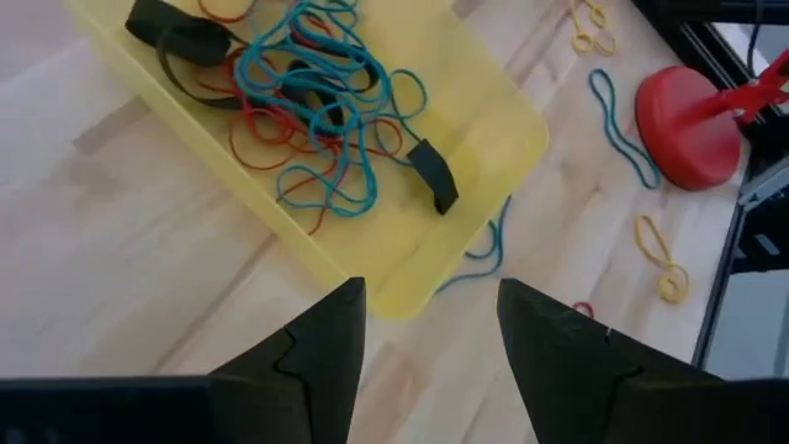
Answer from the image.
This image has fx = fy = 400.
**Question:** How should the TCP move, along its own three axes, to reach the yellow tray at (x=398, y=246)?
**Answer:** It's 0.010 meters to the left, 0.056 meters down and 0.169 meters forward in the gripper's frame.

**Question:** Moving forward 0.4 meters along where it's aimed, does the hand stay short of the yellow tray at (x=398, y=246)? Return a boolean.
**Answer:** False

